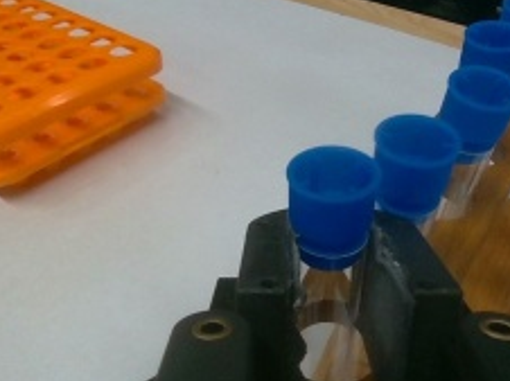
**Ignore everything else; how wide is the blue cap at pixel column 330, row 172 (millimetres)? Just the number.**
13

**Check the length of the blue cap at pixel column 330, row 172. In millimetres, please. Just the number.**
20

